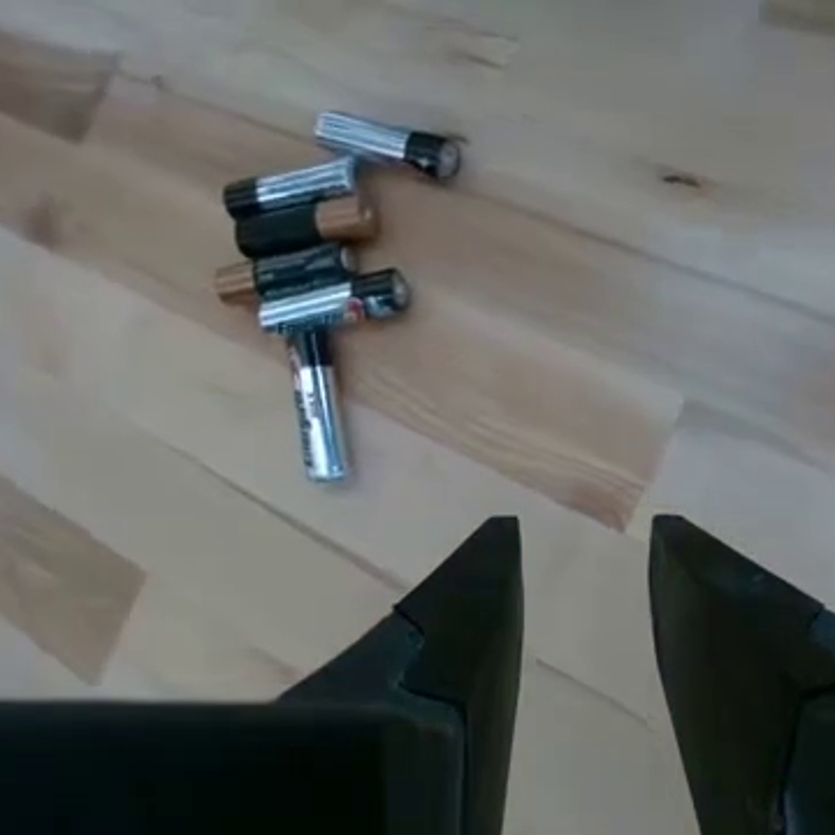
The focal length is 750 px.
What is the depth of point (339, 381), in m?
0.251
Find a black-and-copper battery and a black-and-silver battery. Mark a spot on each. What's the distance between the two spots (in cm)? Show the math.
Black-and-copper battery: pixel (337, 221), depth ~ 24.4 cm
Black-and-silver battery: pixel (383, 142), depth ~ 24.2 cm
Offset across the image ~ 2.9 cm
Depth offset = 24.4 - 24.2 = 0.2 cm
Straight-line distance = sqrt(offset across the image**2 + depth offset**2) = sqrt(2.9**2 + 0.2**2) = 2.9 cm
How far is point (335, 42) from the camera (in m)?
0.268
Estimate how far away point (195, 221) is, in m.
0.278
